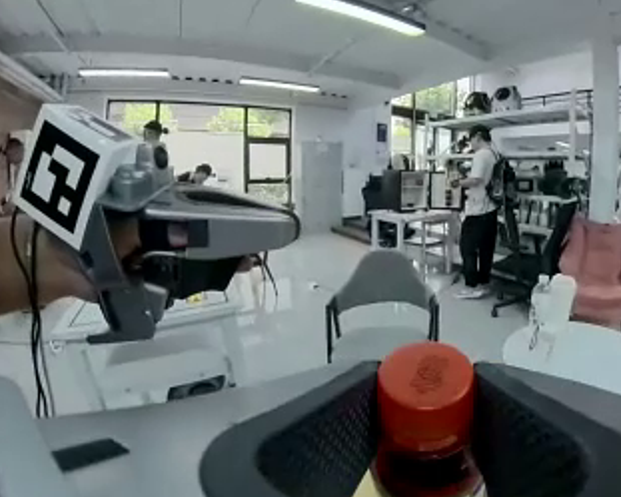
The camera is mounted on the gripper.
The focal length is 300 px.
The depth of point [408, 84] is 4.36 m.
The distance separating point [402, 44] and point [516, 14] is roughly 1.55 m.
Measured from the camera, the farther of point [414, 108] and point [406, 58] is point [414, 108].
